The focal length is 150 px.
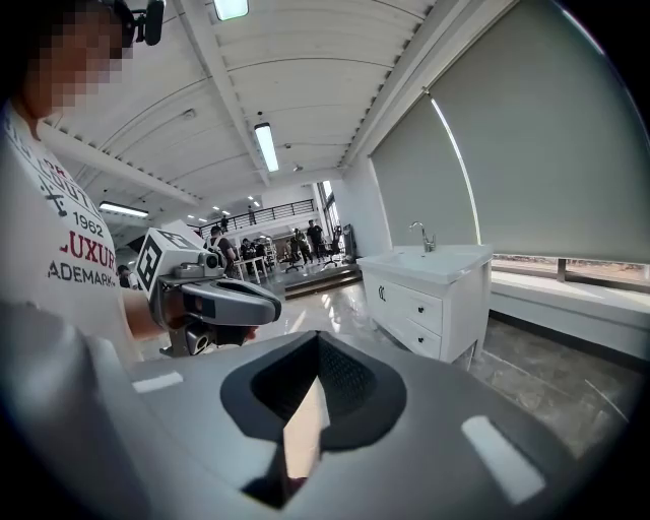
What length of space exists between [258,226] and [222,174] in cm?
221.2

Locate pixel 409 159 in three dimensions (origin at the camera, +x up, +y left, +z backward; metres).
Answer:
(1.473, -1.286, -1.898)

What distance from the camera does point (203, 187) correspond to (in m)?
2.887

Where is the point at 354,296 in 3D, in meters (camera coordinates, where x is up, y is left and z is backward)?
(-0.703, -0.571, -2.757)

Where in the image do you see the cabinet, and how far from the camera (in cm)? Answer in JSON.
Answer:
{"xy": [428, 296], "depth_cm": 73.5}

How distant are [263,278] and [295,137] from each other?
4158 millimetres

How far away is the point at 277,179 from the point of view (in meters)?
3.677

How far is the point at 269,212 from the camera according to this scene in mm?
4794

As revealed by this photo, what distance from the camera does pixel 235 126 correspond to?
161.2cm

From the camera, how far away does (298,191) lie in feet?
16.015

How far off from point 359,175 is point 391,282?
3.146 meters

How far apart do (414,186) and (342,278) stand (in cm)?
246.6

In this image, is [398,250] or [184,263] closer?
[184,263]

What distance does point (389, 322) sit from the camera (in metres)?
1.230

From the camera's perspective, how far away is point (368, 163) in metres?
2.853

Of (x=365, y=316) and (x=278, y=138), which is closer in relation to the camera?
(x=365, y=316)

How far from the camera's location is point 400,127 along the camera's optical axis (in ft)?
5.867

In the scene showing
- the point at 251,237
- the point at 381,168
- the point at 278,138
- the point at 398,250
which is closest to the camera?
the point at 398,250
